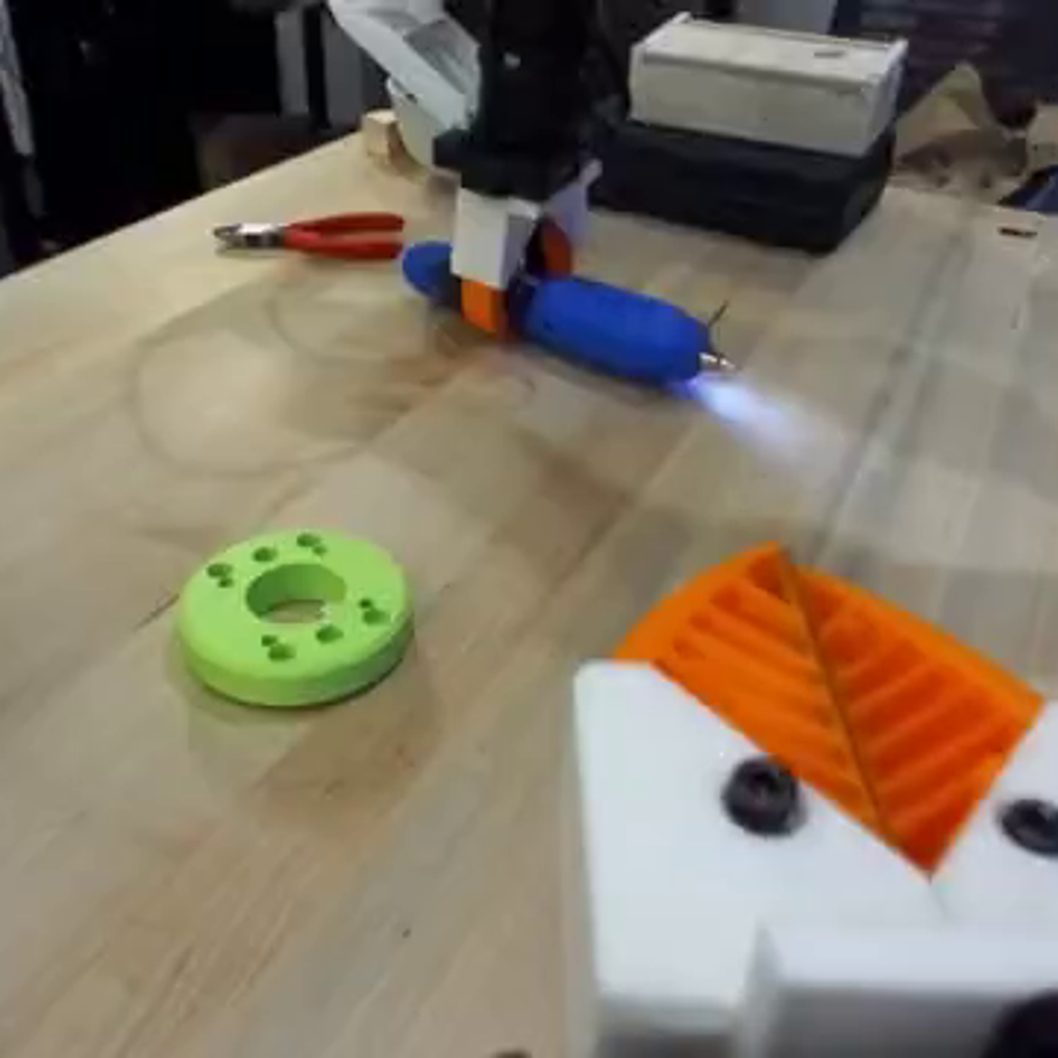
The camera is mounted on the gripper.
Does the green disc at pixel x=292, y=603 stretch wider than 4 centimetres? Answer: Yes
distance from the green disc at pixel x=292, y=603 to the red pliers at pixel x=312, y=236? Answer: Approximately 39.9 centimetres
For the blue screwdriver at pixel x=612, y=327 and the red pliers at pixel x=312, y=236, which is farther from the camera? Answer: The red pliers
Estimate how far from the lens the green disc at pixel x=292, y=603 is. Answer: Approximately 43.2 centimetres
